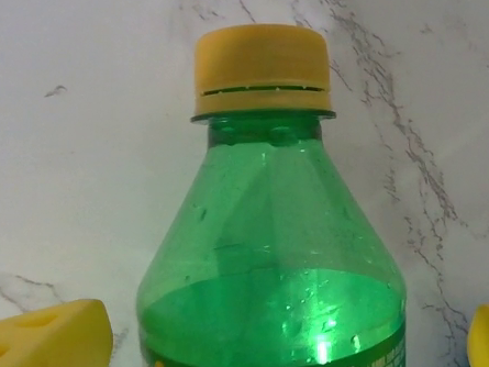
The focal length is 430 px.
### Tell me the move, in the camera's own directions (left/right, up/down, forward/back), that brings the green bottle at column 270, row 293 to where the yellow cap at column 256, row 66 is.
Left: 0.3cm, up: 4.3cm and forward: 0.7cm

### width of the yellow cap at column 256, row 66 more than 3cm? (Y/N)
N

